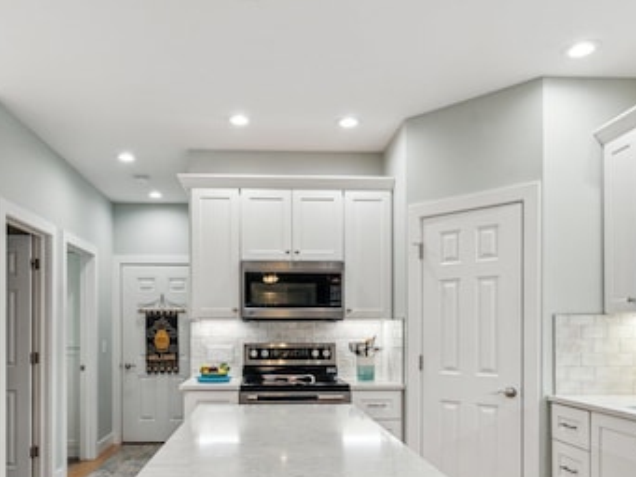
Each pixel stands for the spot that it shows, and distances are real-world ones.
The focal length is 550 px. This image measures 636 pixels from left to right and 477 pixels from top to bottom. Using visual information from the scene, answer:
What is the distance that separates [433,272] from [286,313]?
113 cm

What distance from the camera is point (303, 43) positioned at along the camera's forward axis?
2.97 m

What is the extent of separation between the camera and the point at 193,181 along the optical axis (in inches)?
168

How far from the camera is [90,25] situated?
272 cm

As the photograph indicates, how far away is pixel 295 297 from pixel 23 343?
2217 mm

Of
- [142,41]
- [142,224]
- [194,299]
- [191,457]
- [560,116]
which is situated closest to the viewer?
[191,457]

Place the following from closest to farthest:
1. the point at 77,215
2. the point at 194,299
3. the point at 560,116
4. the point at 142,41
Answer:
the point at 142,41 < the point at 560,116 < the point at 194,299 < the point at 77,215

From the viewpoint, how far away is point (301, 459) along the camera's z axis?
1.48 meters

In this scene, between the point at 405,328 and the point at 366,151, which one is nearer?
the point at 405,328

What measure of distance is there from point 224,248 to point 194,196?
0.47m

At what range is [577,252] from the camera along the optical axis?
330 centimetres

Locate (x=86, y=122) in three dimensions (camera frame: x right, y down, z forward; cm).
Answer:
(-164, -81, 393)

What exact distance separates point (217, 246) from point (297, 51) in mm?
1727

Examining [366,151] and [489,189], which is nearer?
[489,189]

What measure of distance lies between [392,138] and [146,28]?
7.22ft

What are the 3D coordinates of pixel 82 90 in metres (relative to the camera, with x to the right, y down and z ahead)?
(-1.45, -0.89, 3.43)

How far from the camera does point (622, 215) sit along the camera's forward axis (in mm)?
3140

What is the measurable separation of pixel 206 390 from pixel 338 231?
1567 mm

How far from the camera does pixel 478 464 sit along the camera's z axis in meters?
3.37

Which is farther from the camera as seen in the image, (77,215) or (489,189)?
(77,215)

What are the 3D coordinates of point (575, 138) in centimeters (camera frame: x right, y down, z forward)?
(149, -56, 340)

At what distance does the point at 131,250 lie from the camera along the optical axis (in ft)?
20.0

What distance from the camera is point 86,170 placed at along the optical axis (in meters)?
5.01
